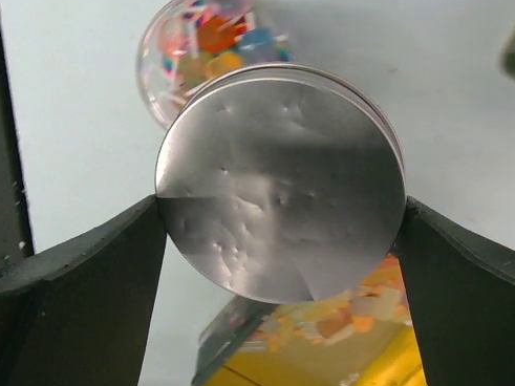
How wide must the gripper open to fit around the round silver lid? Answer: ~8.0 cm
